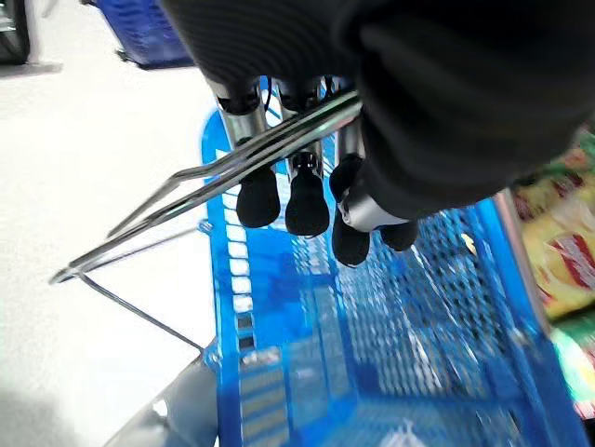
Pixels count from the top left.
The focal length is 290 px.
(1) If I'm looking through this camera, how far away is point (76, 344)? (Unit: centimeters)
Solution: 54 centimeters
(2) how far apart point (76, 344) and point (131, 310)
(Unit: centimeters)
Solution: 10 centimeters
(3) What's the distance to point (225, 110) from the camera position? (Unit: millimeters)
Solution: 107 millimeters
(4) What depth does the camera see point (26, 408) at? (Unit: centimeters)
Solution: 49 centimeters
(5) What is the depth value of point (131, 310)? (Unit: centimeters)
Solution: 57 centimeters
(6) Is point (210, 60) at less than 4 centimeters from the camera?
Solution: no
